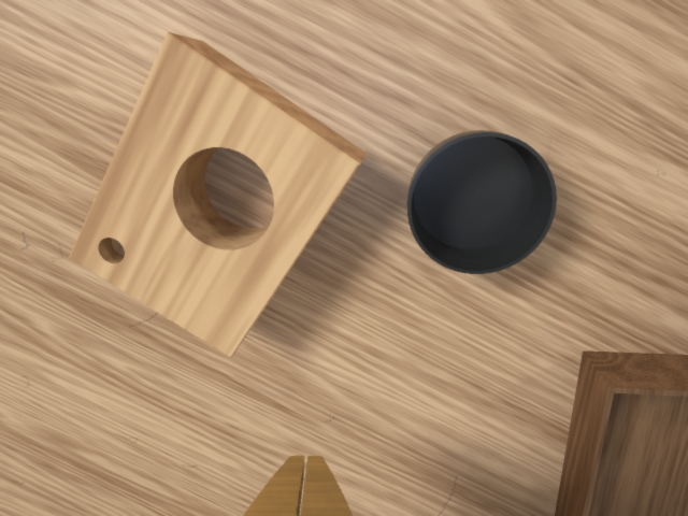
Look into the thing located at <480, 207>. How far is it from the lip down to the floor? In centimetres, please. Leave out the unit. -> 1.6
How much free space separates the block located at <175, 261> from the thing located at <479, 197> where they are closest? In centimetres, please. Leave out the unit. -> 1.5
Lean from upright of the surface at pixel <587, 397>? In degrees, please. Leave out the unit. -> 0
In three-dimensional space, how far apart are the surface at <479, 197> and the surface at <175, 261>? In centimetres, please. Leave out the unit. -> 9.4
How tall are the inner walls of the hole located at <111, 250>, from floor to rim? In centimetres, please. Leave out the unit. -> 0.7
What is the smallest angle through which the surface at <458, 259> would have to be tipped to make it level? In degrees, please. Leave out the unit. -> 87
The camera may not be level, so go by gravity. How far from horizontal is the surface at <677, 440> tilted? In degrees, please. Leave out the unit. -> 0
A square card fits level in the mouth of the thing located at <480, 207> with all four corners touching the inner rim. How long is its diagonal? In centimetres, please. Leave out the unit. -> 3.7
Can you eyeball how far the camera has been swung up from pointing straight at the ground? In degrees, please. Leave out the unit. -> 21
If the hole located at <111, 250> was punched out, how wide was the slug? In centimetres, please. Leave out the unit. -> 0.8
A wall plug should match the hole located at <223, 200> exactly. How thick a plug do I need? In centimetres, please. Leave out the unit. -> 2.9
